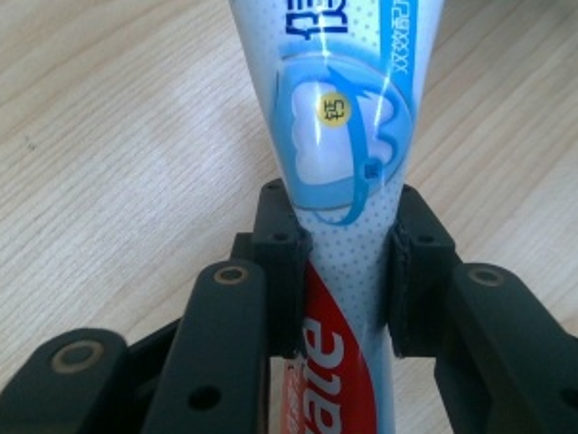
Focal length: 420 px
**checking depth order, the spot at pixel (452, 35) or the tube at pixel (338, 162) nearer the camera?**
tube at pixel (338, 162)

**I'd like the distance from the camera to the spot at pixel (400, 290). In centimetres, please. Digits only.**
8.1

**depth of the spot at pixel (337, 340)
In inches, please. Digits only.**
3.3

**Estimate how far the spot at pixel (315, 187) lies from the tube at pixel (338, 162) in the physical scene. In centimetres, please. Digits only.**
0.6

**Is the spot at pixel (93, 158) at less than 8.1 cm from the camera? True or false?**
False

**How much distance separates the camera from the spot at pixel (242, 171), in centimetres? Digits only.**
17.2

